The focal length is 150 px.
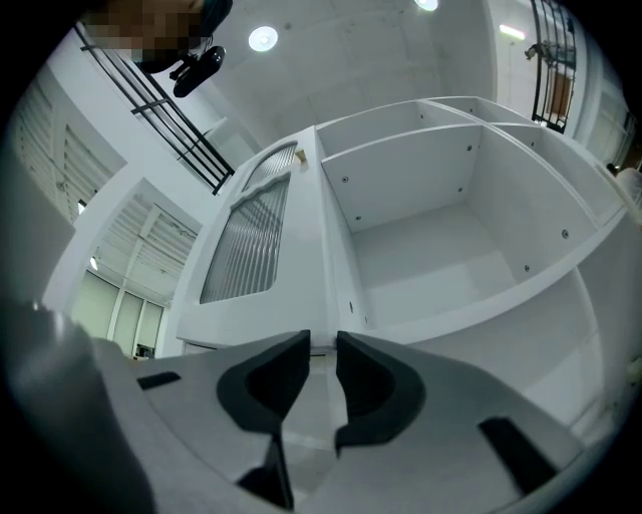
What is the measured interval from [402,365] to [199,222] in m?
1.905

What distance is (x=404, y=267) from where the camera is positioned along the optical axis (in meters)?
0.366

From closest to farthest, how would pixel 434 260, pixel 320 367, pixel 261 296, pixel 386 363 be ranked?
pixel 386 363 → pixel 320 367 → pixel 261 296 → pixel 434 260

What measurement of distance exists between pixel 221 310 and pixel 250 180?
0.408 meters

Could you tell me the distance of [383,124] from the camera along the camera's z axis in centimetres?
43.7

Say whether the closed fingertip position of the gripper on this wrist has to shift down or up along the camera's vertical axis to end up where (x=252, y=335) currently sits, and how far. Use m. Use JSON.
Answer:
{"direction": "down", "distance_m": 0.027}

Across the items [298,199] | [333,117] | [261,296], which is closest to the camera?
[261,296]

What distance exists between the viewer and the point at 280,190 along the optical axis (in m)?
0.278

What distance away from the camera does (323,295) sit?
5.05 inches

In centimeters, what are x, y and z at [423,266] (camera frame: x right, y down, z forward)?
(25.6, 2.8, 34.5)

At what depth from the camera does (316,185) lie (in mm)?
213

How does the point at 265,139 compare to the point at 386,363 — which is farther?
the point at 265,139

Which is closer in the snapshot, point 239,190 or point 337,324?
point 337,324

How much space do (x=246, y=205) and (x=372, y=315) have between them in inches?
15.50

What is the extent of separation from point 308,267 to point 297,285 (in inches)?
0.79

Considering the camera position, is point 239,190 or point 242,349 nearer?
point 242,349

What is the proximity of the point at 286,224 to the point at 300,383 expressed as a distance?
0.165 metres

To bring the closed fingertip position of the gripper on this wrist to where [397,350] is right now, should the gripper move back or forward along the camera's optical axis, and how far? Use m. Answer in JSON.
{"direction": "back", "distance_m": 0.038}

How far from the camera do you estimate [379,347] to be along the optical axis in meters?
0.075

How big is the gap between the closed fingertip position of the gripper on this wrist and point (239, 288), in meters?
0.138

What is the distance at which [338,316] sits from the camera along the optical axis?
125 millimetres

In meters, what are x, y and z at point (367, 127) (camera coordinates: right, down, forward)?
(0.164, -0.475, 0.452)

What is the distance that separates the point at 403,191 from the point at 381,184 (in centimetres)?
7.2

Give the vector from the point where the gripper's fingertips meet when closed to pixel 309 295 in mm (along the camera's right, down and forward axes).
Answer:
(-6, -17, 25)

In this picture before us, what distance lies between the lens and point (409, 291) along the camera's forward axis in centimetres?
33.2

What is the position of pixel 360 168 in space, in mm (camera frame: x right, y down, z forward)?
(81, -192, 299)

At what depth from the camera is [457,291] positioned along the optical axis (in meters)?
0.280
